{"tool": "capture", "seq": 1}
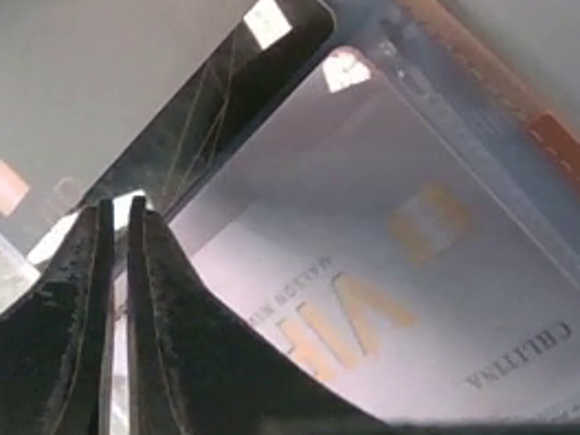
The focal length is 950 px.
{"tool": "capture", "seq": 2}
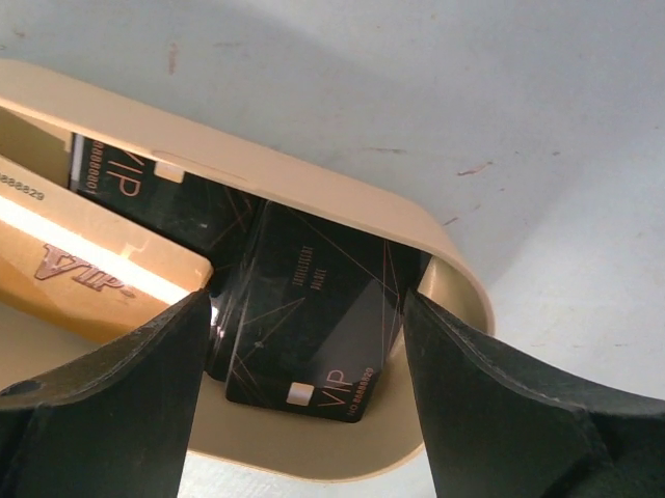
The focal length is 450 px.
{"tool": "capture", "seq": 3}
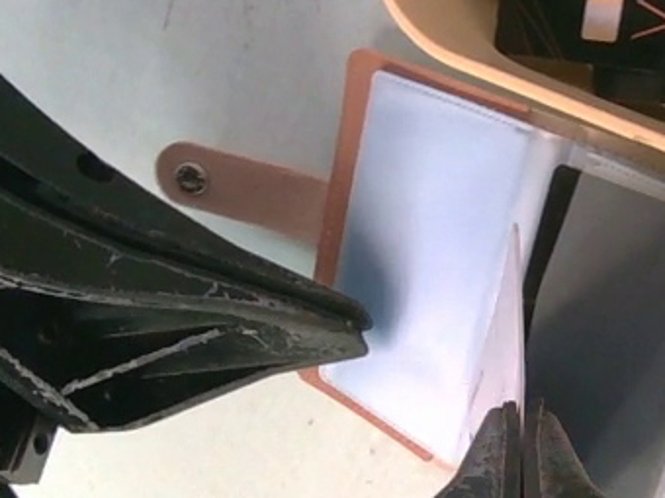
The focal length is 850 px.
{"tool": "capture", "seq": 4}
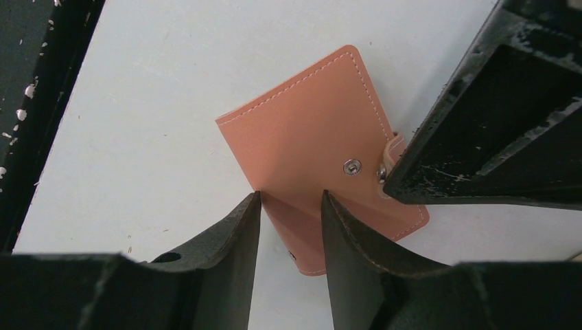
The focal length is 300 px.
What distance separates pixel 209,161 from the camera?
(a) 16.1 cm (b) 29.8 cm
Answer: a
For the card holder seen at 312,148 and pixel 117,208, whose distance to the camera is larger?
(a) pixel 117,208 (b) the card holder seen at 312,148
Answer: a
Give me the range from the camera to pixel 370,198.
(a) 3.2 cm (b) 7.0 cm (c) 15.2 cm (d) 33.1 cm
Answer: c
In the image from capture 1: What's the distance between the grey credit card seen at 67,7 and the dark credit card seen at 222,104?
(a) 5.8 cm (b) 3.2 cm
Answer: b
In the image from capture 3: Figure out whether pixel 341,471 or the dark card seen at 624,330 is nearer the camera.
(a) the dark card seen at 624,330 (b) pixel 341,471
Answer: a
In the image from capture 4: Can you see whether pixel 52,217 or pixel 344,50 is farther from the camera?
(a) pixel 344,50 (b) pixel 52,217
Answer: b
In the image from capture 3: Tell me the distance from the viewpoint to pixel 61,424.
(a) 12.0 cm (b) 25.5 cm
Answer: b
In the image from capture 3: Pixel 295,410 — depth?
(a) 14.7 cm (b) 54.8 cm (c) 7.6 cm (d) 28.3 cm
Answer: d
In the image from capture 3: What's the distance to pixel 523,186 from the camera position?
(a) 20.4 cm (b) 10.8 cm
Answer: a
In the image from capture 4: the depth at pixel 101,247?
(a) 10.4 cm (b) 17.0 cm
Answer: b
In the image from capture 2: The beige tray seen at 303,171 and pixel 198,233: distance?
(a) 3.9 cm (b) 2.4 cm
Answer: a
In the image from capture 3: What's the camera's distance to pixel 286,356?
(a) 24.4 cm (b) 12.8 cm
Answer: a
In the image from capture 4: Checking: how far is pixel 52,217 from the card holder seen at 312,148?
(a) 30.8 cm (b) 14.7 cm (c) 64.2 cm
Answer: b
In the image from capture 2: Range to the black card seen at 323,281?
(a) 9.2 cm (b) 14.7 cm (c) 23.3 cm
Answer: b
